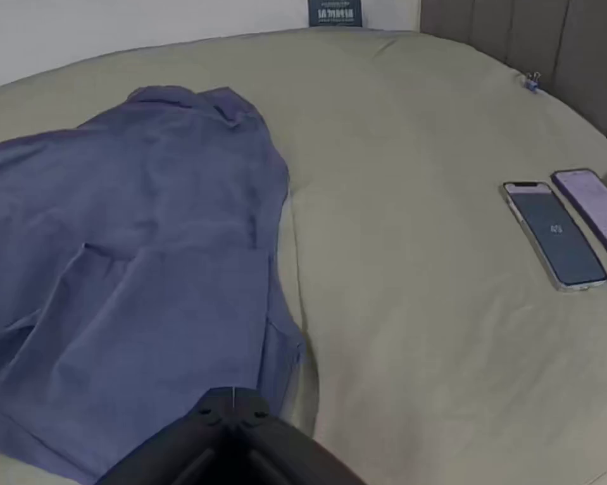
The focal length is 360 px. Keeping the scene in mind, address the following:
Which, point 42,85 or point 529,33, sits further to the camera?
point 42,85

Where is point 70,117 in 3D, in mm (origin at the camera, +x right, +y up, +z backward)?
(-419, 234, -536)

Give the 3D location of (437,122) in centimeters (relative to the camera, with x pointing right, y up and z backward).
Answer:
(18.8, 16.0, -46.1)

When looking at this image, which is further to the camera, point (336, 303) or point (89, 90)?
point (89, 90)

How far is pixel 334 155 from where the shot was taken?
0.403 meters

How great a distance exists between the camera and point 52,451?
0.492ft

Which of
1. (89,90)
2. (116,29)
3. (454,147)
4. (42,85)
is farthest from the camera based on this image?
(116,29)

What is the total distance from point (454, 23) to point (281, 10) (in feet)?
1.758

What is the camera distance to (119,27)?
35.82 inches

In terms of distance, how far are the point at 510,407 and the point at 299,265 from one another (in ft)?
0.628

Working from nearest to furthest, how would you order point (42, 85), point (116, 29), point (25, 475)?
point (25, 475), point (42, 85), point (116, 29)

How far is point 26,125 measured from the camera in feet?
1.748

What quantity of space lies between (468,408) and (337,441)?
0.089m

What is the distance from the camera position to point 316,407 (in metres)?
0.210

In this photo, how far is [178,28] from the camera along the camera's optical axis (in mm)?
963

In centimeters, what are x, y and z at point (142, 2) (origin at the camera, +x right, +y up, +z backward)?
(-47.0, 75.9, -87.8)

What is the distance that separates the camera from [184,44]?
0.935m

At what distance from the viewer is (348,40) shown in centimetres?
84.4

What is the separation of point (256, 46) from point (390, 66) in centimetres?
37.9

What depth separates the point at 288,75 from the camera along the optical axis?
0.622 metres

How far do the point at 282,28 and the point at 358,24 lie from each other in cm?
25.6

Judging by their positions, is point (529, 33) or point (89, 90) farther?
point (89, 90)

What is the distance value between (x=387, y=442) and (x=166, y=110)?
43.3 cm
